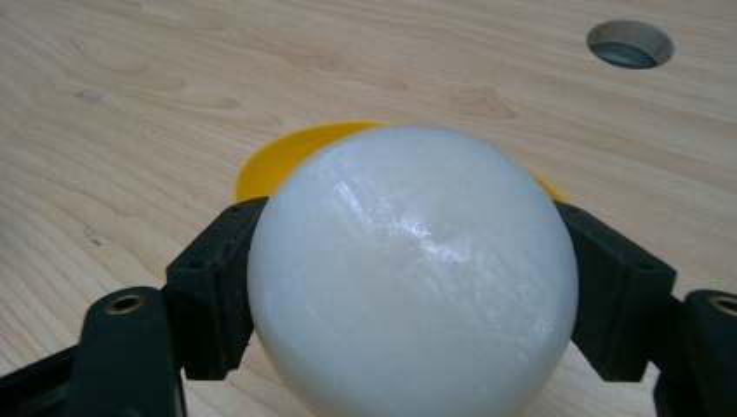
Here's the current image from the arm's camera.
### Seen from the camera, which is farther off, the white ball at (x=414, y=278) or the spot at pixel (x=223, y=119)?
The spot at pixel (x=223, y=119)

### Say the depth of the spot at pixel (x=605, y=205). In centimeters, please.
Approx. 18.5 centimeters

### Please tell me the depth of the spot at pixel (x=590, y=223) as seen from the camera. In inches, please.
Approx. 3.3 inches

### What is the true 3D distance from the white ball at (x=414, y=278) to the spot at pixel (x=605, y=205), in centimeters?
Approx. 16.1 centimeters

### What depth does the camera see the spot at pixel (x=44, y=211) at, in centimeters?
Approx. 22.0 centimeters

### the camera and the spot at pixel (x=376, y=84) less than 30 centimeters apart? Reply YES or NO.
YES

